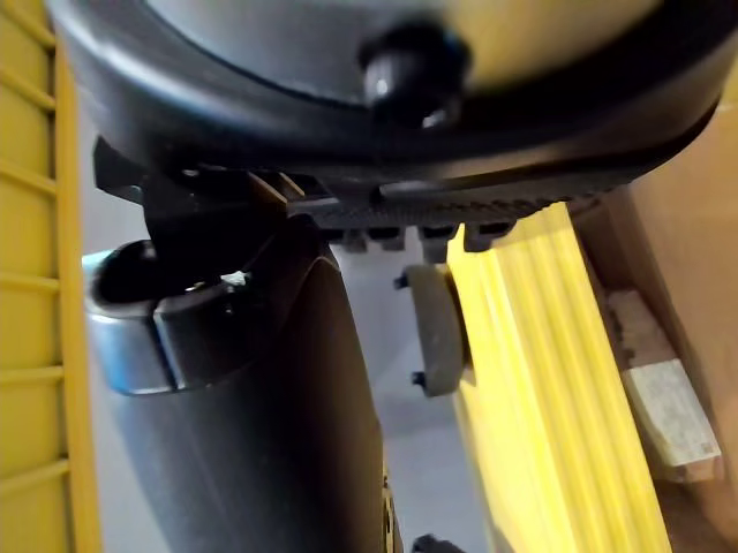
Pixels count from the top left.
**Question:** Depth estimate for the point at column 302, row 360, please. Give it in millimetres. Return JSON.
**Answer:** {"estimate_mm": 63}

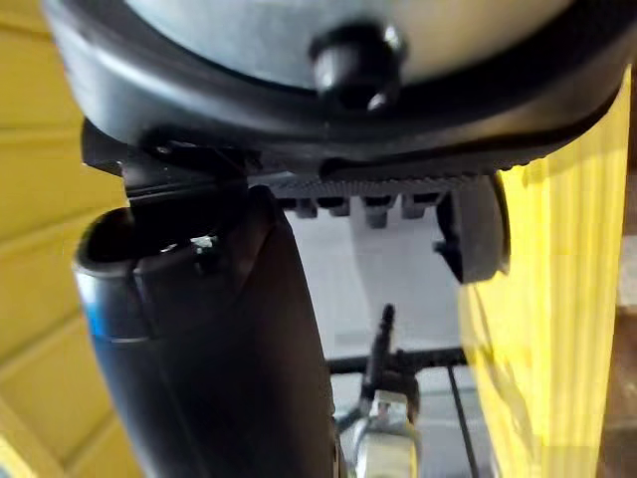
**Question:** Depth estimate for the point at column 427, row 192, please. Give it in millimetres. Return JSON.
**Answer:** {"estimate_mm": 88}

